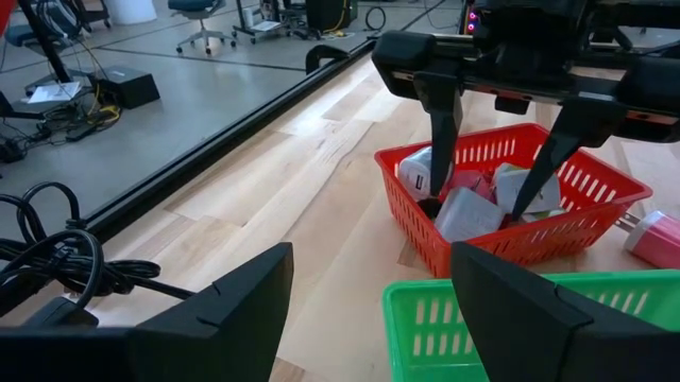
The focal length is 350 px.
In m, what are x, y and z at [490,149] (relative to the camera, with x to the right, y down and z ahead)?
(0.129, -0.039, 0.299)

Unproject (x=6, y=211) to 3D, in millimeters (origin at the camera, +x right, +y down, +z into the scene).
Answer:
(-1477, 77, 1498)

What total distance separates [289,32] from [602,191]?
4591 millimetres

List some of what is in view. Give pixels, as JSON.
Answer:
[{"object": "red bin", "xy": [510, 202]}]

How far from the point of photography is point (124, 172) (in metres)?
1.90

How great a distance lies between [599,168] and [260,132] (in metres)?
0.35

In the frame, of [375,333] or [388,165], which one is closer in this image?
[375,333]

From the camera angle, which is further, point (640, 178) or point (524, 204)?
point (640, 178)

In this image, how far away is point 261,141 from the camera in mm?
415

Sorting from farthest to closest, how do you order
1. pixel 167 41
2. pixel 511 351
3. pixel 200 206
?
pixel 167 41
pixel 200 206
pixel 511 351

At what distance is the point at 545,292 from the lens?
0.231 feet

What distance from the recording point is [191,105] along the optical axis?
2.61 m

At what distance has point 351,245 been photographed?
0.27 meters

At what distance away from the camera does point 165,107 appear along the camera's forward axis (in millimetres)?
2595

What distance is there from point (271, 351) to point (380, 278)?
171 mm

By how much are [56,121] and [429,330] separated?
10.339ft

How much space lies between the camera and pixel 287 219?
30.0cm

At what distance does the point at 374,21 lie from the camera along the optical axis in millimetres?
4624
